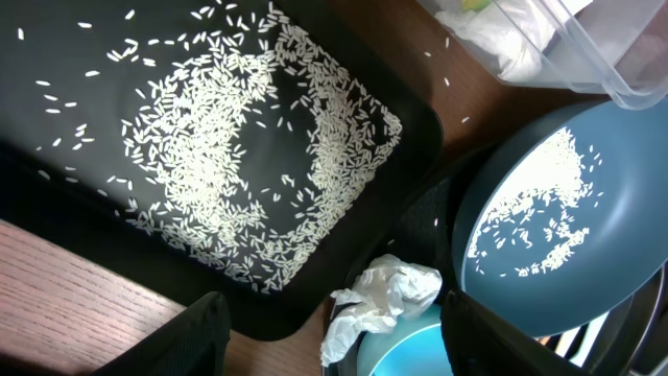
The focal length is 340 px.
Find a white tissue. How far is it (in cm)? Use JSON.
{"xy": [398, 286], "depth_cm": 24.2}
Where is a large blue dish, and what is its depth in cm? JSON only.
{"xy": [548, 302], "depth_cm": 30.2}
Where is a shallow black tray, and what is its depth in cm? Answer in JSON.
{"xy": [61, 212], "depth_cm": 19.5}
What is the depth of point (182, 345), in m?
0.07
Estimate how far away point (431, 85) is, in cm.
24.6
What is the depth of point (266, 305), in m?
0.25
